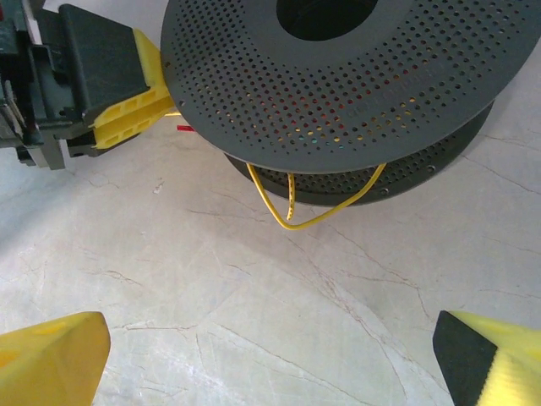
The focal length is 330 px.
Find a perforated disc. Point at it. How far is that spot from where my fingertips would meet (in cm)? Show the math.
Where the fingertips would meet: pixel (271, 329), depth ≈ 9.3 cm
Perforated disc: pixel (290, 101), depth ≈ 16.1 cm
Ahead = object depth − fingertip depth = 16.1 − 9.3 = 6.8 cm
Right of the fingertips ≈ 1.0 cm
Down from the fingertips ≈ -8.5 cm
Distance = √(ahead² + right² + down²) = √(6.8² + 1.0² + (-8.5)²) = 10.9 cm
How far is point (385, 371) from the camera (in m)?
0.180
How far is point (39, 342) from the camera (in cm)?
7.3
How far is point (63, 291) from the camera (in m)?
0.255
